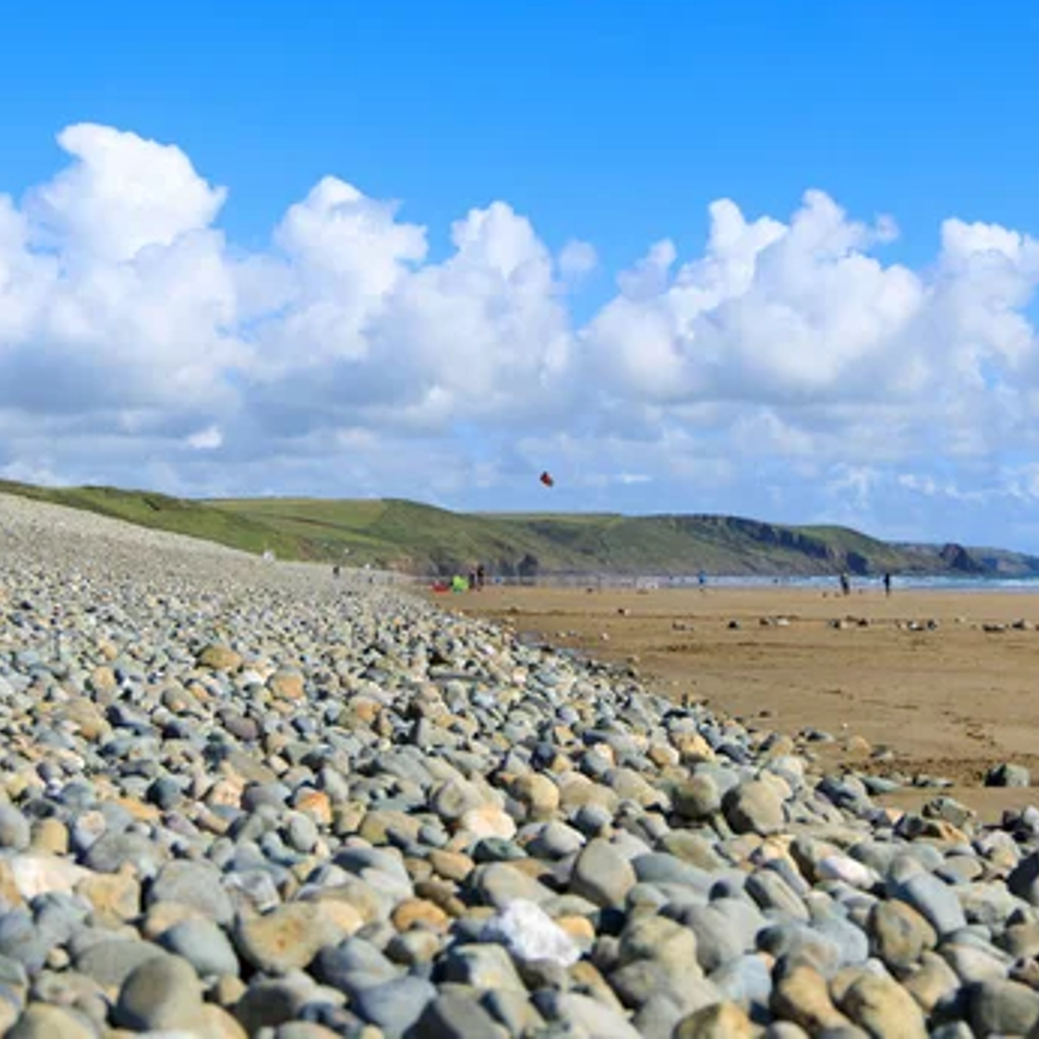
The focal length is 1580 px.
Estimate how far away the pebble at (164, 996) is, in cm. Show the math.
Edge pixels: (116, 1000), (204, 999)
True size: about 23.5 cm
Apparent size = sqrt((204 - 116)^2 + (1000 - 999)^2) = 88 px
Depth = focal length * true size / apparent size = 1580 * 23.5 / 88 = 421.9 cm
